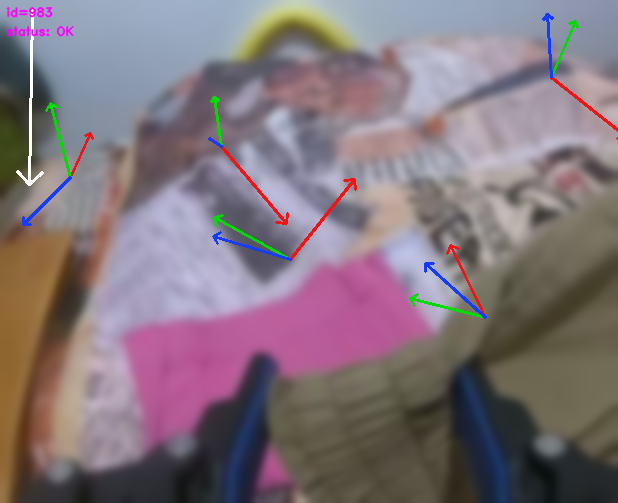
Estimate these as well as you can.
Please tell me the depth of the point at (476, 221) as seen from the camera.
Approx. 34.5 centimetres
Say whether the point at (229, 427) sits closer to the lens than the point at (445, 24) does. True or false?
True
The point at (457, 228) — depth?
Approx. 35.8 centimetres
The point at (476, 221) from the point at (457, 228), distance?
Approx. 1.9 centimetres
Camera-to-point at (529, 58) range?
Approx. 50.1 centimetres
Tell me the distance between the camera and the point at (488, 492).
Approx. 6.7 centimetres
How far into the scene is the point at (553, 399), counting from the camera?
Approx. 10.4 centimetres
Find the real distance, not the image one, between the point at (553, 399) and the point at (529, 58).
Approx. 56.1 centimetres
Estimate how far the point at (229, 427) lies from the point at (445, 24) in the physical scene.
Approx. 146.9 centimetres
